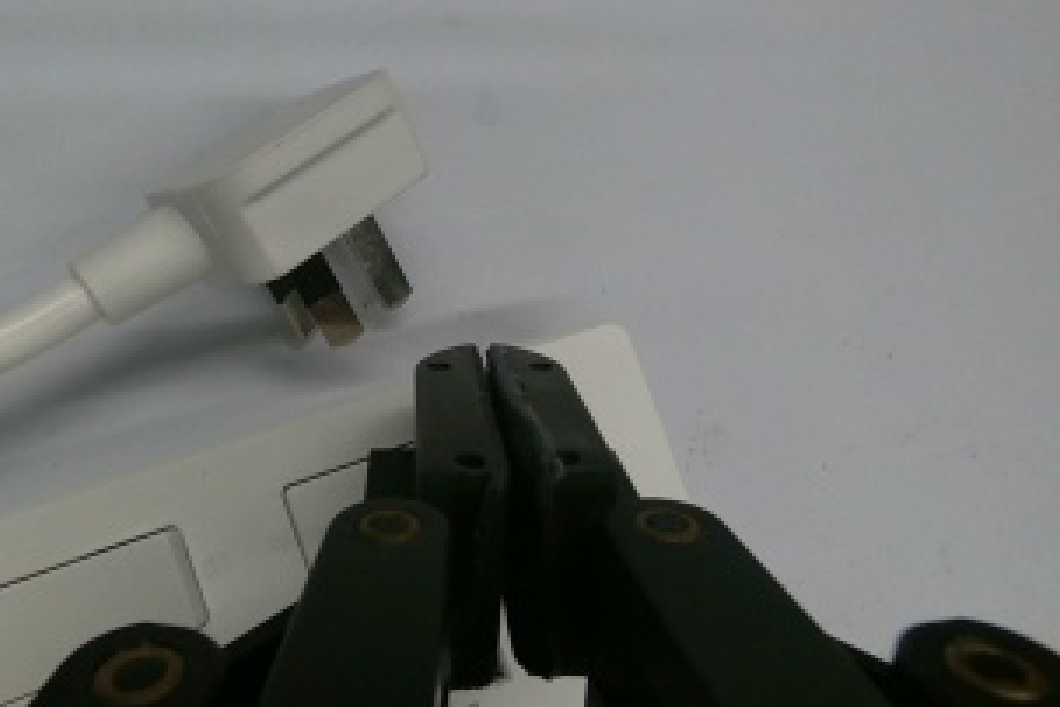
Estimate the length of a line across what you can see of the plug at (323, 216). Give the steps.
True span: about 3.2 cm
Endpoints: (238, 277), (417, 149)
Span in the image = sqrt((417 - 238)^2 + (277 - 149)^2) = 220 px
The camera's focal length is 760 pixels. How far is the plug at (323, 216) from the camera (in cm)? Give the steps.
Distance from the camera = focal length * true span / span in the image = 760 * 3.2 / 220 = 11.1 cm
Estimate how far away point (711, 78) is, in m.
0.17
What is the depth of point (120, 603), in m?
0.10
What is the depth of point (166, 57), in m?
0.14
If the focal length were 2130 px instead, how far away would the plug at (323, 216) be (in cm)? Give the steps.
Distance from the camera = focal length * true span / span in the image = 2130 * 3.2 / 220 = 31.0 cm
